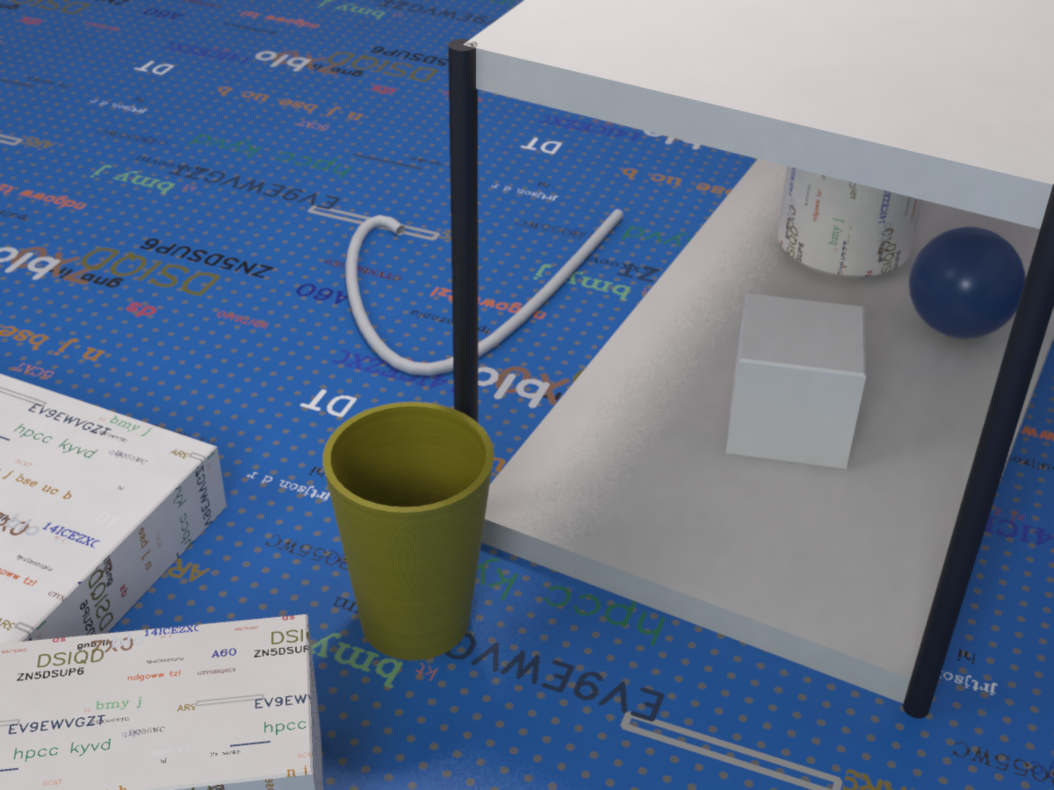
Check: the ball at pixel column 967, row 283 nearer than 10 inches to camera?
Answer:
No.
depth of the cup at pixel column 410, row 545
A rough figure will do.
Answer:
21 inches.
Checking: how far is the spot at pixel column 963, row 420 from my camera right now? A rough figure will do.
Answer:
27 inches.
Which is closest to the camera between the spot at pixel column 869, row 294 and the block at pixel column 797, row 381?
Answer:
The block at pixel column 797, row 381.
